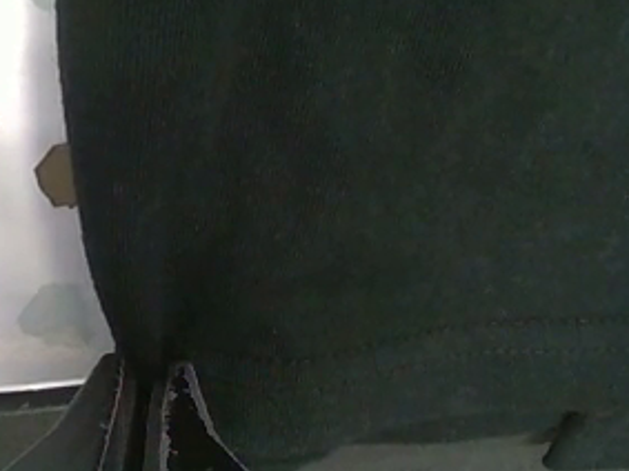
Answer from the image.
> Guess how far the spot at pixel (596,134) is from the lens. Answer in centimetres.
14.1
> camera distance: the spot at pixel (338,96) less than the spot at pixel (341,434)? Return a boolean.
true
> Measure the straight-line distance from the spot at pixel (81,409) to the spot at pixel (245,301). Answer in centimetres.
3.8
> is the spot at pixel (81,409) nearer to camera compared to the spot at pixel (627,467)
Return a boolean.
true
> What is the depth value of the spot at pixel (141,407) (centimetres)?
11.3
> Estimate how far from the lens the spot at pixel (245,301) is. Answer in centimetres.
14.2
> How far is the spot at pixel (141,407) located from the spot at pixel (596,134) (centimetres)?
8.1
